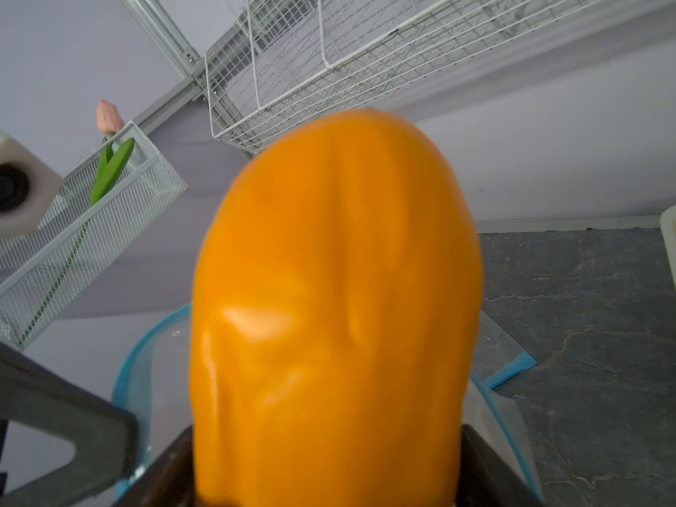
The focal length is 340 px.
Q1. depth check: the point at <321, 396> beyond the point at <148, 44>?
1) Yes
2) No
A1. 2

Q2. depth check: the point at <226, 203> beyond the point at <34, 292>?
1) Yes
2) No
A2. 2

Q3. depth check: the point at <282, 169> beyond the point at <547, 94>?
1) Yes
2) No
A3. 2

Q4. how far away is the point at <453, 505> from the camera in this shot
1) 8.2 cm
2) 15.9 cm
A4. 1

